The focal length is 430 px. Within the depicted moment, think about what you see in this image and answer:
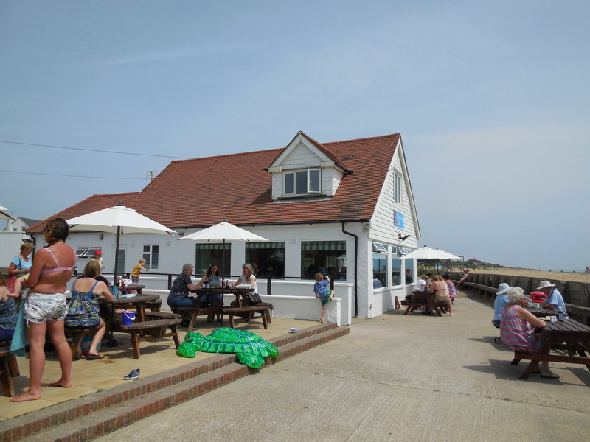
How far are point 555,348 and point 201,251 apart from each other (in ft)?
41.9

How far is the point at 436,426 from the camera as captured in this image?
4820 mm

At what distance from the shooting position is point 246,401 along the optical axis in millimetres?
5484

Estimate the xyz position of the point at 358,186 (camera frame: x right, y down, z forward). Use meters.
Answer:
(2.39, -1.33, 16.36)

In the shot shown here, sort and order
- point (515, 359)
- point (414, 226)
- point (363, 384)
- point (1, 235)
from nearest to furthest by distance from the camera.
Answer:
1. point (363, 384)
2. point (515, 359)
3. point (414, 226)
4. point (1, 235)

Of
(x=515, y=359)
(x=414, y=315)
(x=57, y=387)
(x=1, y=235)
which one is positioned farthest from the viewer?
(x=1, y=235)

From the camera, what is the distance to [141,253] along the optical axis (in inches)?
741

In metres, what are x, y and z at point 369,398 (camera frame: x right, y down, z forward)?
(1.00, 2.38, 5.75)

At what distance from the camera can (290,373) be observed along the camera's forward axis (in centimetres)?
689

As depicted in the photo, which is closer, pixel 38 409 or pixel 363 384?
pixel 38 409

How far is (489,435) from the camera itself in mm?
4562

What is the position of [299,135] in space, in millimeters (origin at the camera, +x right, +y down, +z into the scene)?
(160, -3396, 17031)

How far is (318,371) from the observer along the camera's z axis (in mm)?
7082

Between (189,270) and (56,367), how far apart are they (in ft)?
12.4

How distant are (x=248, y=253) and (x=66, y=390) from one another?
11.7 metres

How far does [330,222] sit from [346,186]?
2402 mm

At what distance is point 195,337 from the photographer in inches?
299

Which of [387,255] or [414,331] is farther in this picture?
[387,255]

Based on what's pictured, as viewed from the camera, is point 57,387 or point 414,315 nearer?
point 57,387

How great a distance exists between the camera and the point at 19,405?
4340 mm

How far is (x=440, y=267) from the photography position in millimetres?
50188

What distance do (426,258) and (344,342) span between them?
9.26m

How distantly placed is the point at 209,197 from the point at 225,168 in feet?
9.87
